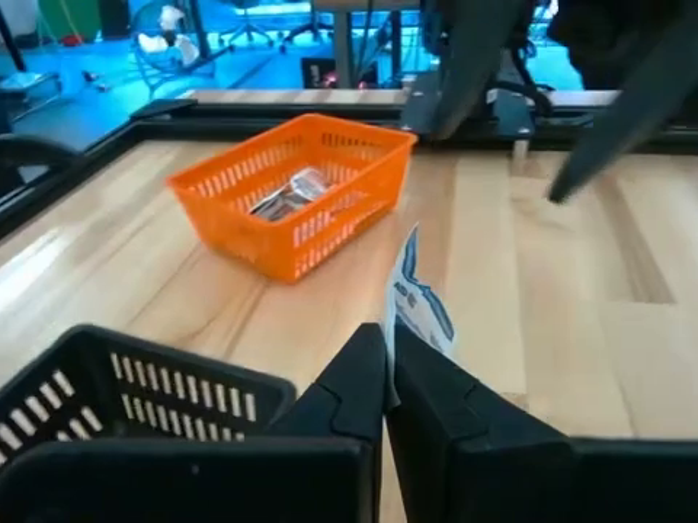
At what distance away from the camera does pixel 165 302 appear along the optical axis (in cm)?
31.2

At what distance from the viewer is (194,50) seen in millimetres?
3786

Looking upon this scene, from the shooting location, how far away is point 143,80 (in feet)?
12.073

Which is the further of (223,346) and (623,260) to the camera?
(623,260)

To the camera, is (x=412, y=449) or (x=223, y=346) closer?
(x=412, y=449)

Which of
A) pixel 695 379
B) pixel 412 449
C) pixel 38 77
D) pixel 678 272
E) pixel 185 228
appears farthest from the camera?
pixel 38 77

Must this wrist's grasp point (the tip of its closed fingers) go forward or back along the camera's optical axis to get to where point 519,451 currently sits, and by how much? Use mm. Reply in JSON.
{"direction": "back", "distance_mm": 66}

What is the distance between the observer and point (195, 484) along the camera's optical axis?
1.38 inches

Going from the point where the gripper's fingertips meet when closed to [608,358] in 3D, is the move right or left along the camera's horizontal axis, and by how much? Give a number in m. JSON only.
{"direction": "right", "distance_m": 0.131}

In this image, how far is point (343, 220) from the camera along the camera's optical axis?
33.2 centimetres

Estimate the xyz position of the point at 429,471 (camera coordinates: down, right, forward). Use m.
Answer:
(0.031, 0.012, 0.070)

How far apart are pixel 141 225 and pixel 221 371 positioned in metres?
0.254

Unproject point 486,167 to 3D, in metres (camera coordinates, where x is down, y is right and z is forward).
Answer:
(-0.088, 0.129, 0.445)

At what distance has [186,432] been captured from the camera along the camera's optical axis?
0.214 meters

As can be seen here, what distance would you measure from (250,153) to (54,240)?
18.0cm

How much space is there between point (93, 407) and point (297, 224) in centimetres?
14.6

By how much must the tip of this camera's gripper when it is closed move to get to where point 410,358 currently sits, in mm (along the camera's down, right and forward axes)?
(-3, 3, -24)

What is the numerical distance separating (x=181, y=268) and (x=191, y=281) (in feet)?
0.063

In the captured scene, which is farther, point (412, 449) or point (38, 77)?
point (38, 77)

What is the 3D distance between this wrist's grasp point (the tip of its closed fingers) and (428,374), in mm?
32

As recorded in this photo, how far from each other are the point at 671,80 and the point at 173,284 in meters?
0.298

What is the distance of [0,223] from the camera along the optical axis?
0.393 m

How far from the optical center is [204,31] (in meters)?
3.808

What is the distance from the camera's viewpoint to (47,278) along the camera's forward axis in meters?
0.342

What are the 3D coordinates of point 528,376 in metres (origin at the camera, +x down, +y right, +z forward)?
(0.060, 0.093, 0.245)

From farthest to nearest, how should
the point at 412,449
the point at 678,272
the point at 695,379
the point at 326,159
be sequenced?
the point at 326,159 → the point at 678,272 → the point at 695,379 → the point at 412,449

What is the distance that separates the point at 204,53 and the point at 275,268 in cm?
406.0
